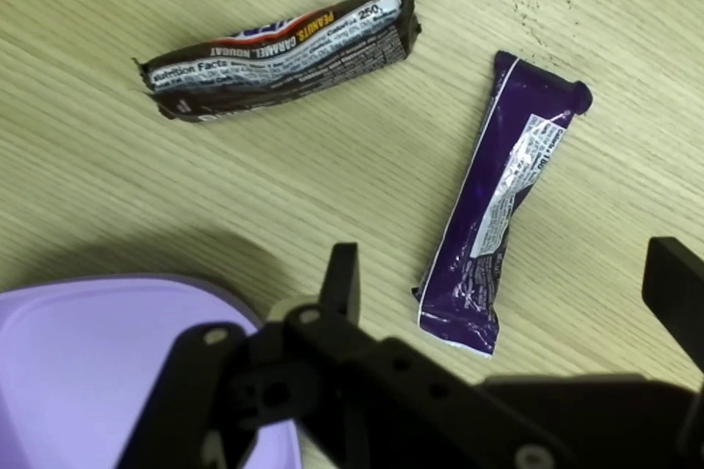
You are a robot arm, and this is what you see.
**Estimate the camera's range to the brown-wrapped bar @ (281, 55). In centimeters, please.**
23.5 centimeters

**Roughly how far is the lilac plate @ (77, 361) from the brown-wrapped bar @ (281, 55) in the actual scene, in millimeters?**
211 millimeters

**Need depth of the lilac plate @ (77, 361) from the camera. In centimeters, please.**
29.8 centimeters

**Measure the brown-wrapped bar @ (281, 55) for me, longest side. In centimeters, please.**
12.1 centimeters

